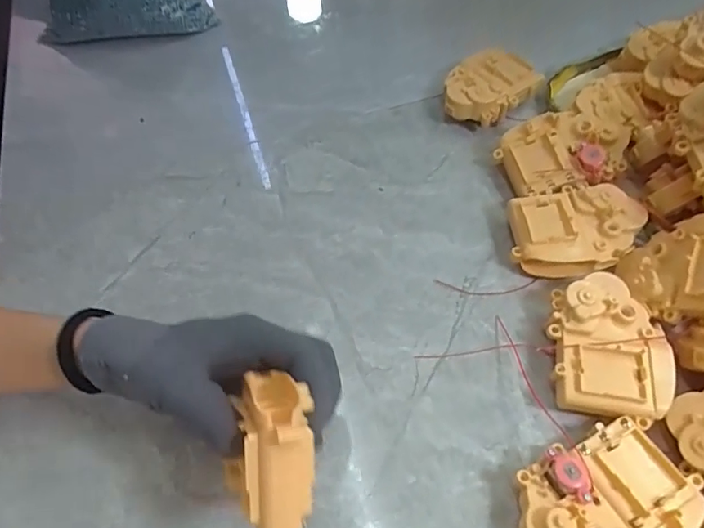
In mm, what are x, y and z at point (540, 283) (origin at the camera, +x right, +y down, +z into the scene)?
(148, 15, 414)

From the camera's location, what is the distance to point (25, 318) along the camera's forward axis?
1.131 feet

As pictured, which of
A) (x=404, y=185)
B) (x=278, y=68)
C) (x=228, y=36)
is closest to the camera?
(x=404, y=185)

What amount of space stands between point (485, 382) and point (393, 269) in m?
0.11

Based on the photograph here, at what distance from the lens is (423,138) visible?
509 millimetres

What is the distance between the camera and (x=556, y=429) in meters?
0.34

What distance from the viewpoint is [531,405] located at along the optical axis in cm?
35.7

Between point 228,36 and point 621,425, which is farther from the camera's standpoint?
point 228,36

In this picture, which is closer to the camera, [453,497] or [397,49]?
[453,497]

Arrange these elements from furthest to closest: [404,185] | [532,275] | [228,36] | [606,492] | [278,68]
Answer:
[278,68] > [228,36] > [404,185] > [532,275] > [606,492]

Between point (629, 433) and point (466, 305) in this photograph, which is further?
point (466, 305)

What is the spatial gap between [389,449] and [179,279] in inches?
8.59

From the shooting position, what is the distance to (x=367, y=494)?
33.0 centimetres

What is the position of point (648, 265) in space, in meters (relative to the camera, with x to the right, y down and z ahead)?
(0.213, 0.001, 0.377)

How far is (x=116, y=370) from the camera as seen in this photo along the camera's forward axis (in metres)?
0.27

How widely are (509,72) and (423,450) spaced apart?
0.36 metres

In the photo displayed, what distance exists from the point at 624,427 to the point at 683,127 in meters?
0.22

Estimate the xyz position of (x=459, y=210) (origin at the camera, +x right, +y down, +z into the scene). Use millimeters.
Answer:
(94, -47, 463)

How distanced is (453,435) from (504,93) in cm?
32.0

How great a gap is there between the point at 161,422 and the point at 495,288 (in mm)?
265

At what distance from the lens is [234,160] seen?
51.1 cm

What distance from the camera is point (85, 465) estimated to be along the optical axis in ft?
1.12

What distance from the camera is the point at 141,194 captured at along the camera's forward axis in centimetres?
50.3
